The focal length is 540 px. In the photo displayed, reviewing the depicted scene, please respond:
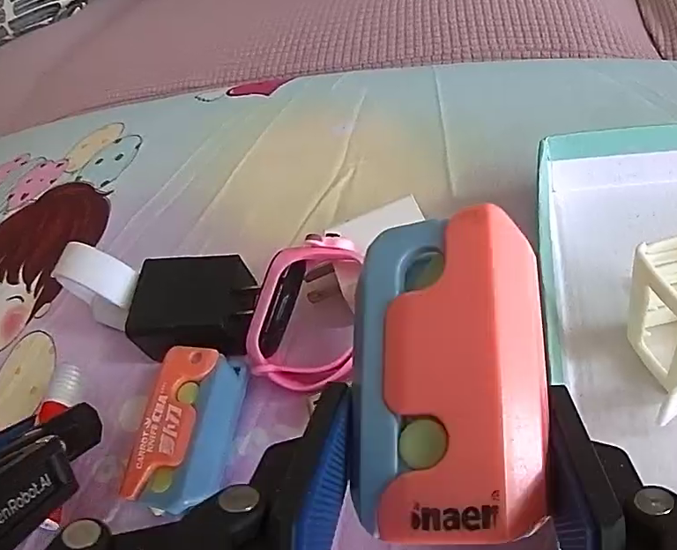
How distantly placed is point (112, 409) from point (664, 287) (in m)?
0.23

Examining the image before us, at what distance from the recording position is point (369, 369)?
11.1 cm

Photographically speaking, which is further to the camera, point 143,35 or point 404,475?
point 143,35

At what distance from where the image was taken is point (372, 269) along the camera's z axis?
0.12 m

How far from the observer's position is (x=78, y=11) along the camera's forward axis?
2.987ft

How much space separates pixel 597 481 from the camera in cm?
7.7

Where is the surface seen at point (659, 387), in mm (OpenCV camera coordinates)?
(108, 40, 159)

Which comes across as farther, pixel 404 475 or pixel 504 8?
pixel 504 8

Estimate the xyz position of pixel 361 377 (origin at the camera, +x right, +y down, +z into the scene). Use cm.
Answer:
(0.5, 2.1, 11.1)

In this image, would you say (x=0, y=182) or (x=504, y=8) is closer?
(x=504, y=8)

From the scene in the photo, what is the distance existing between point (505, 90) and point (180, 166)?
210 mm

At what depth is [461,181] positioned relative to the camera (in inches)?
10.09

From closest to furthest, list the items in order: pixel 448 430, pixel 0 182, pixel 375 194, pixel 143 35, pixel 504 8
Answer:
pixel 448 430 < pixel 375 194 < pixel 504 8 < pixel 0 182 < pixel 143 35

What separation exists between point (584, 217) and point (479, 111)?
10.3 cm

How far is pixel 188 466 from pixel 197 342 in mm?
58

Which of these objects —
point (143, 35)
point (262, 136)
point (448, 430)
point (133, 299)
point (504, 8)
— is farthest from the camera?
point (143, 35)

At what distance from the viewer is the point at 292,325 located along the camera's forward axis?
0.23 meters

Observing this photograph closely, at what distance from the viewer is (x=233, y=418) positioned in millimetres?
205

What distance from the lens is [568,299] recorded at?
194mm

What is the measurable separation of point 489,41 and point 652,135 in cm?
21.0

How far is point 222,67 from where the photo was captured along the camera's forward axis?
0.46 metres

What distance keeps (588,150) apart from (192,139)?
0.853ft

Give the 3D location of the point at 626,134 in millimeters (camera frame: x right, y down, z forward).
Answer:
(120, -60, 200)
